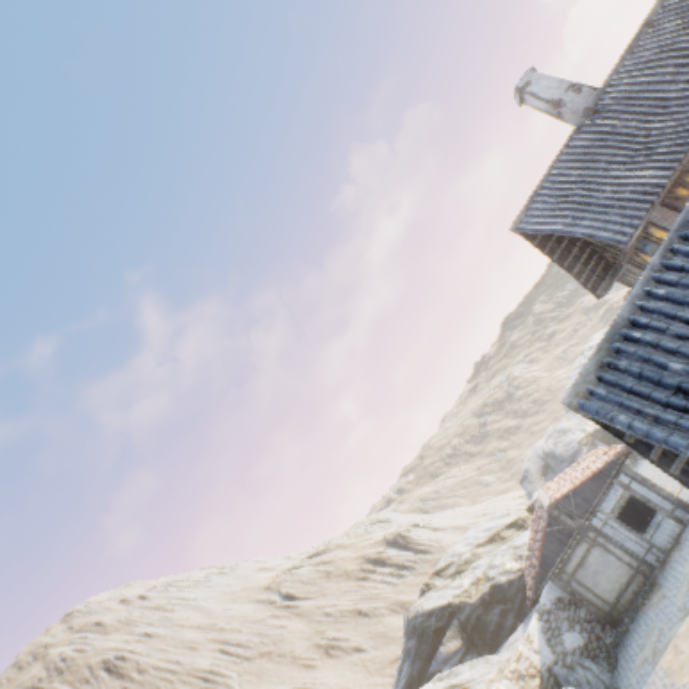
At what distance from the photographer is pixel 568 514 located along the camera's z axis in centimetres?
2606

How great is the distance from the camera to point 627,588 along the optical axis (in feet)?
83.2

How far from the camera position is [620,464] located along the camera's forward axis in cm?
2602

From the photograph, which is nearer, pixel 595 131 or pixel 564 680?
pixel 595 131

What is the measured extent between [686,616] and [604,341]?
58.0 ft

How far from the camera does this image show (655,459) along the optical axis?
23.8ft

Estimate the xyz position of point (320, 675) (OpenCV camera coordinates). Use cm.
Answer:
(-261, 3044, 5647)

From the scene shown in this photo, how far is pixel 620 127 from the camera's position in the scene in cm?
1632

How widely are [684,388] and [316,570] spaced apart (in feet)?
250

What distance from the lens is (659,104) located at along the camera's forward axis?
616 inches

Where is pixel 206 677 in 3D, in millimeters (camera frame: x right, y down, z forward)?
(-14809, 34358, 62264)

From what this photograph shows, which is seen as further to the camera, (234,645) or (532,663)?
(234,645)

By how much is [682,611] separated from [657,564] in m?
4.81

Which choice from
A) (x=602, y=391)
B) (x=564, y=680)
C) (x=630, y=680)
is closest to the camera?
(x=602, y=391)

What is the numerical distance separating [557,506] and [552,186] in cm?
1498

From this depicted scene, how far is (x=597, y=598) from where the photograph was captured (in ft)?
83.9

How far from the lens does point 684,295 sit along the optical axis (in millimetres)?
6459

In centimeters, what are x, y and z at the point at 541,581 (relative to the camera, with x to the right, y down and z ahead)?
(819, 984, 2618)

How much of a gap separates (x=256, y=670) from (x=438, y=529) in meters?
25.1

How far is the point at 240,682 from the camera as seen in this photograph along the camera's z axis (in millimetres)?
60071

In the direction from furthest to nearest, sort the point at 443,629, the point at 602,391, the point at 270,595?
the point at 270,595
the point at 443,629
the point at 602,391

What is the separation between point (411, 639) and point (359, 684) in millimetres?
18258

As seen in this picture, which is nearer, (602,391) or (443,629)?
(602,391)
